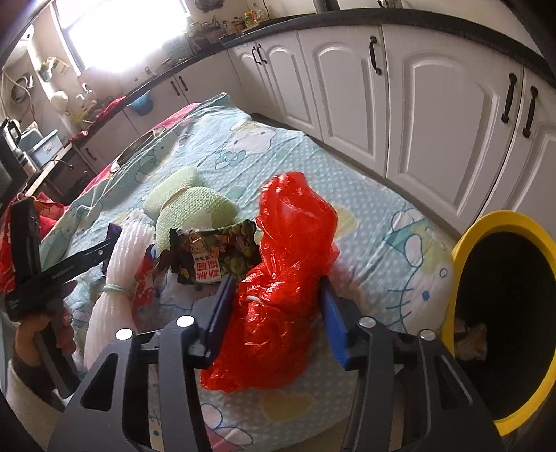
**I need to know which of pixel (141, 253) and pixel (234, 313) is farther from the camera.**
pixel (141, 253)

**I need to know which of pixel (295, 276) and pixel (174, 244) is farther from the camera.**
pixel (174, 244)

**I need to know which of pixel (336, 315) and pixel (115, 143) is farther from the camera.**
pixel (115, 143)

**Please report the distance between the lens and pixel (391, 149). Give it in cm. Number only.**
64.1

